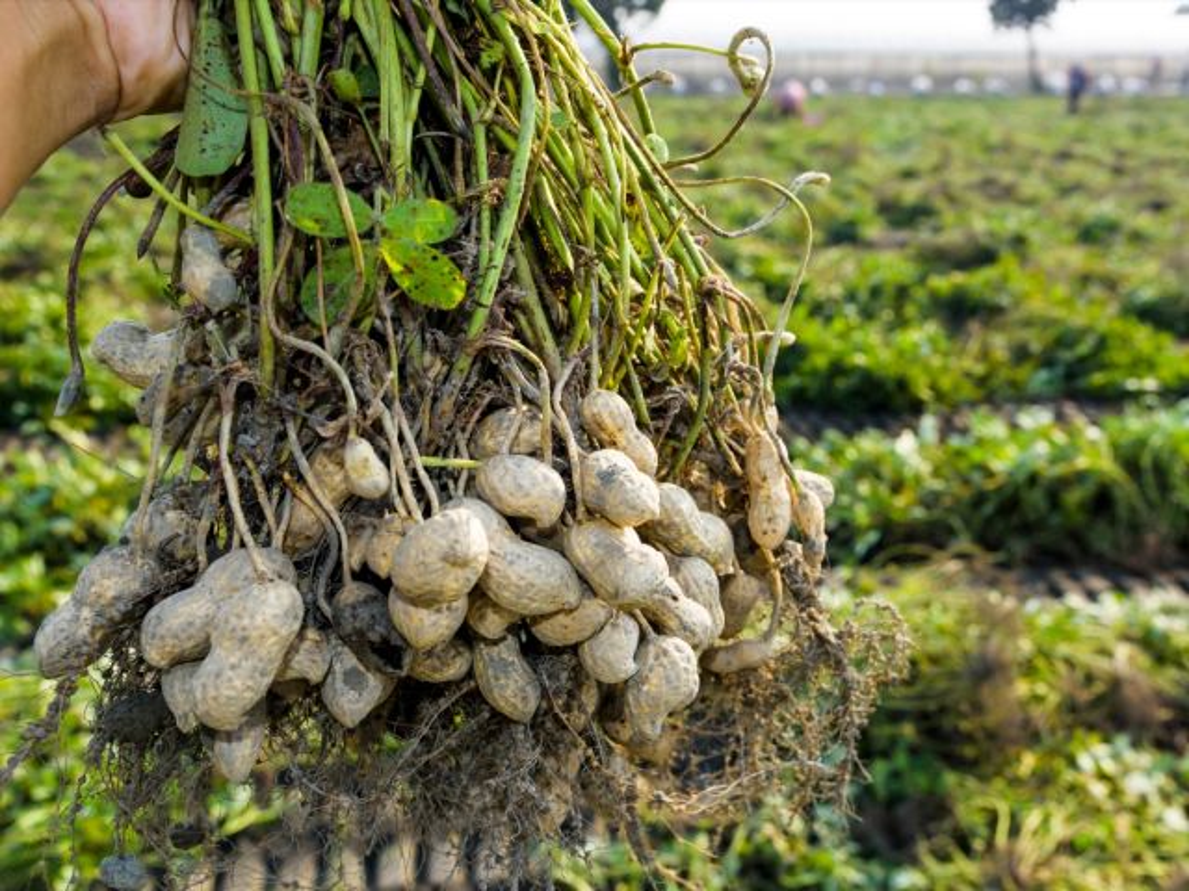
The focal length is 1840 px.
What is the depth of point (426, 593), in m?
0.411
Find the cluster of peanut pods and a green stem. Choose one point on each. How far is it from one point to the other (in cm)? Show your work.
Cluster of peanut pods: pixel (443, 572), depth ≈ 40.7 cm
Green stem: pixel (168, 193), depth ≈ 44.3 cm
Gap in the image plane ≈ 11.3 cm
Depth gap = 44.3 − 40.7 = 3.6 cm
Total distance = √(gap in the image plane² + depth gap²) = √(11.3² + 3.6²) = 11.9 cm
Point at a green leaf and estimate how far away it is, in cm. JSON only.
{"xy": [324, 210], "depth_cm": 42.9}
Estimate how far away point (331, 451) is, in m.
0.440
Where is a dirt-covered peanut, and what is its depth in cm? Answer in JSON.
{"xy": [203, 606], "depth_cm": 42.4}
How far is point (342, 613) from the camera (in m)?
0.429
